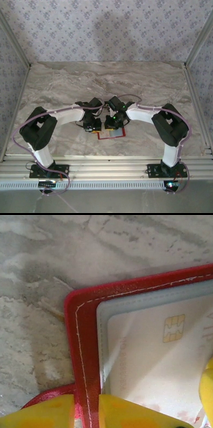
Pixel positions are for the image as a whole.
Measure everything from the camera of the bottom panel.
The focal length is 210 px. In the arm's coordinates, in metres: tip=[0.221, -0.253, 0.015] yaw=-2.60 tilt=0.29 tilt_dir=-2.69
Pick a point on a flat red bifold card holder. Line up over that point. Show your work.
Flat red bifold card holder: pixel (83, 358)
Spot straight below the gripper: (86, 405)
Gap right in the image: about -0.001 m
Gap up in the image: about 0.027 m
Image right, in the arm's axes = (cos(yaw), sin(yaw)) = (cos(-2.60), sin(-2.60)) = (-0.857, -0.516)
Image up, in the arm's axes = (-sin(yaw), cos(yaw)) = (0.516, -0.857)
Move = gap right * image right + gap up * image up = -0.001 * (-0.857, -0.516) + 0.027 * (0.516, -0.857) = (0.015, -0.023) m
Goal = tip + move = (0.221, -0.253) + (0.015, -0.023) = (0.236, -0.276) m
Distance to move = sqrt(0.015^2 + (-0.023)^2) = 0.027 m
Lined up before the move (within 0.02 m)? 0.027 >= 0.02, so no
